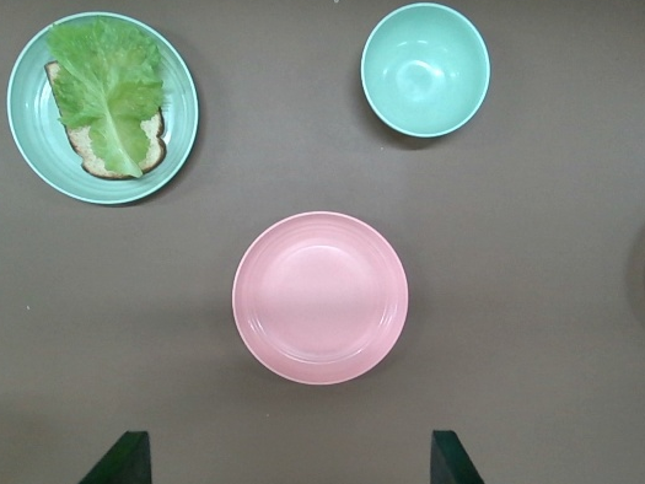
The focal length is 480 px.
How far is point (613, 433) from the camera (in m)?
0.59
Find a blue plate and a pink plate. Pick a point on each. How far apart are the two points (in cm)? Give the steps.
Blue plate: pixel (425, 60), depth ≈ 52.6 cm
Pink plate: pixel (320, 284), depth ≈ 55.8 cm
Offset across the image ≈ 27.6 cm
Depth offset = 55.8 - 52.6 = 3.2 cm
Straight-line distance = √(offset across the image² + depth offset²) = √(27.6² + 3.2²) = 27.8 cm
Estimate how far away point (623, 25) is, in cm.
54.6
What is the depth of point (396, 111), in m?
0.53
